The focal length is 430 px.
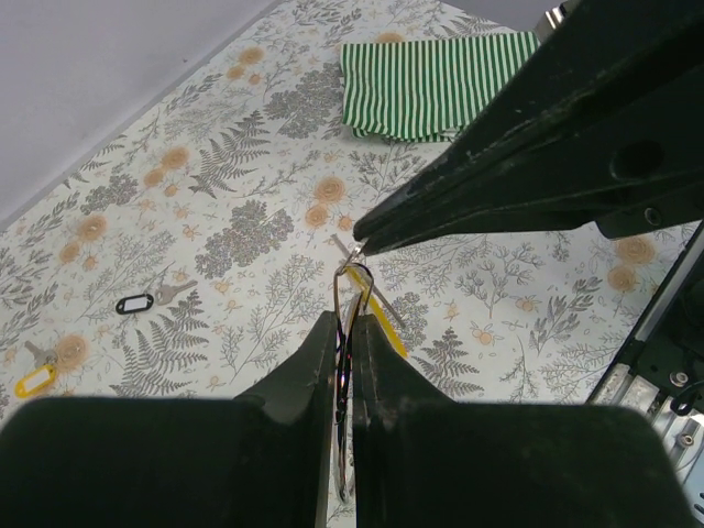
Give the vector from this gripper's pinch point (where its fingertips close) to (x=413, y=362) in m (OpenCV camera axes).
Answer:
(0.064, 0.077, 0.294)

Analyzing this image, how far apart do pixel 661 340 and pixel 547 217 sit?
0.367 meters

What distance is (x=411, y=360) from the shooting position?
17.48 inches

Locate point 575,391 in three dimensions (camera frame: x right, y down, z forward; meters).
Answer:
(0.215, 0.118, 0.412)

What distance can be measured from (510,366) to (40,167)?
27.14 inches

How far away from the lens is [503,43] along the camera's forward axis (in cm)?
60.7

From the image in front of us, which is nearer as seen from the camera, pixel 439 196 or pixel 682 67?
pixel 682 67

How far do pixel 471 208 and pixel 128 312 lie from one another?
0.501 metres

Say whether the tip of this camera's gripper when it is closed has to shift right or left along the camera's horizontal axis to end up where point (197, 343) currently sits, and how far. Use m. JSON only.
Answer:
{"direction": "left", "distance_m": 0.174}

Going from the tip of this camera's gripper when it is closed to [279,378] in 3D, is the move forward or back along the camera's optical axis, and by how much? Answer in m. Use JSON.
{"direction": "back", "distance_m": 0.062}

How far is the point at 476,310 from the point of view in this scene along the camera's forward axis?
0.458 metres

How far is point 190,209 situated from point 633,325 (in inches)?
21.07

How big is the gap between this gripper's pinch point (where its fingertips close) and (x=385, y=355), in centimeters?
4.9

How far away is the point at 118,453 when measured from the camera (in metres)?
0.031

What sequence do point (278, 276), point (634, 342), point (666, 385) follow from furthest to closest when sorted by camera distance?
point (278, 276) → point (634, 342) → point (666, 385)

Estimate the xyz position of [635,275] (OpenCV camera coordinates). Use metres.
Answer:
(0.300, 0.006, 0.452)

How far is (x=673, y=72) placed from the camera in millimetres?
81

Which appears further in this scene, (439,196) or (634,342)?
(634,342)

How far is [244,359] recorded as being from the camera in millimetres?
468

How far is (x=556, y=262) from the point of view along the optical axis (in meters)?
0.469

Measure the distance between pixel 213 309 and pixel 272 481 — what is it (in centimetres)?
48.2

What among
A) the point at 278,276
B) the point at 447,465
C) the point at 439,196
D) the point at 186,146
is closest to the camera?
the point at 447,465

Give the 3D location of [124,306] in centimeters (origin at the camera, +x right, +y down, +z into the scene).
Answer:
(-27.7, 4.4, 51.3)

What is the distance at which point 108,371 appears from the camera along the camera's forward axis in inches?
18.97

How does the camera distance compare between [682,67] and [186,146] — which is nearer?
[682,67]

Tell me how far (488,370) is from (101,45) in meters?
0.661

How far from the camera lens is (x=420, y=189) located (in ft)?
0.391
